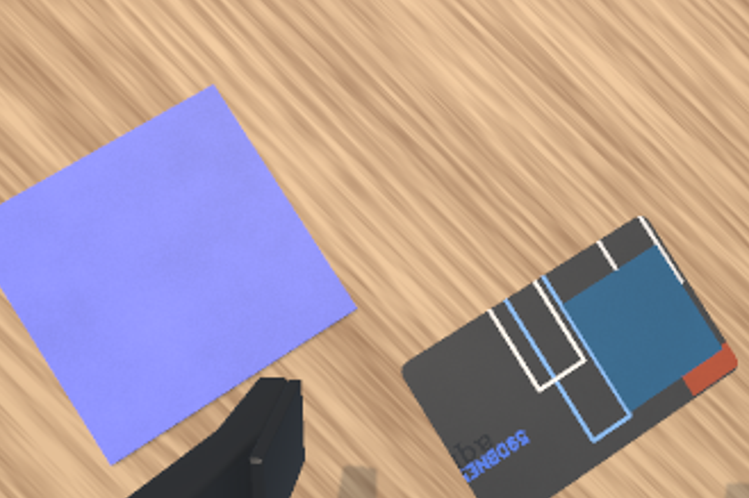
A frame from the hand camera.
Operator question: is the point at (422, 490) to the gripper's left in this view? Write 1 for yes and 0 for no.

1

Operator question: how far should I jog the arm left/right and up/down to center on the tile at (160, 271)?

10.1 centimetres to the left, then 0.1 centimetres up

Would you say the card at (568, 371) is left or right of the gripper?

right

